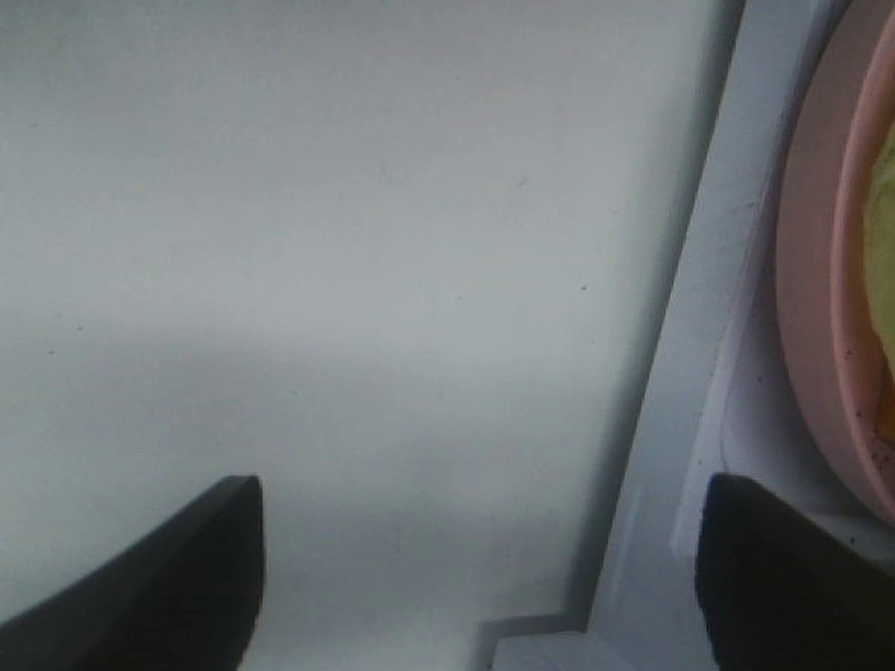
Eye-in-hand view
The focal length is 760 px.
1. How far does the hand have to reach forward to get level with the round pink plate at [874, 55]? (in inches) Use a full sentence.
Along where the gripper points, the separation between its tips and the round pink plate at [874, 55] is 3.9 in.
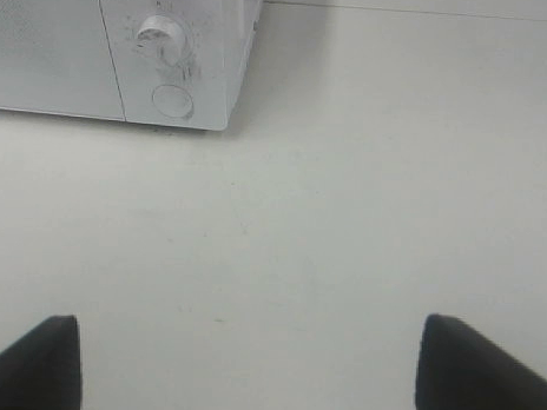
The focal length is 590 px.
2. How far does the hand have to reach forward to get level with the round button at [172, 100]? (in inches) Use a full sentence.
Along where the gripper points, the separation between its tips and the round button at [172, 100] is 15.9 in.
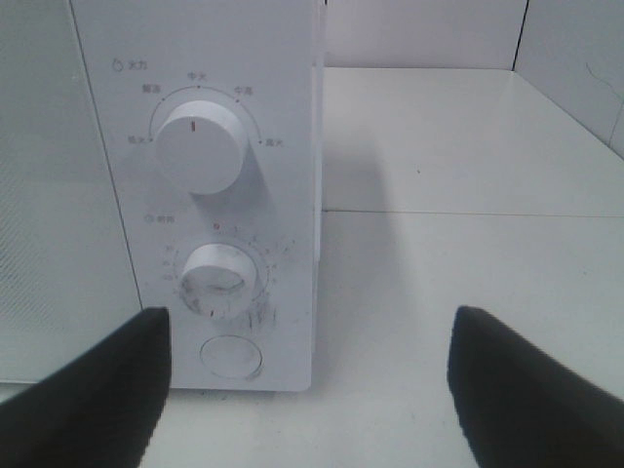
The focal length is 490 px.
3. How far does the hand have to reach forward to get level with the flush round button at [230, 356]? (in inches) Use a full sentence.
Along where the gripper points, the separation between its tips and the flush round button at [230, 356] is 5.4 in.
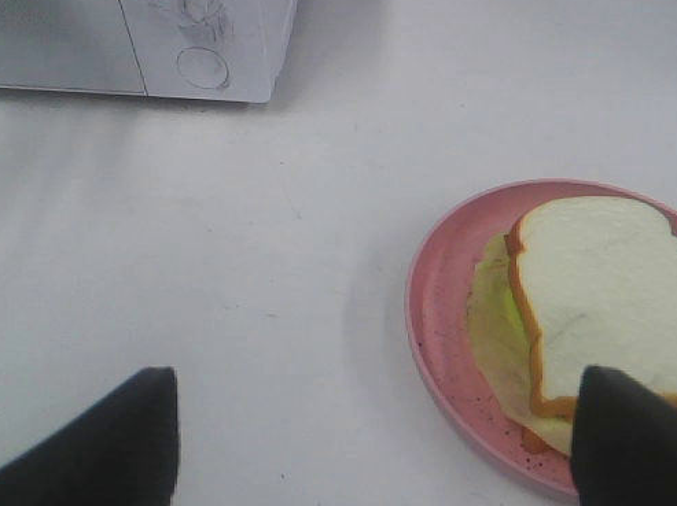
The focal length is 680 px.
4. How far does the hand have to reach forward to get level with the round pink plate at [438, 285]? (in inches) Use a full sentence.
Along where the gripper points, the separation between its tips and the round pink plate at [438, 285] is 11.0 in.
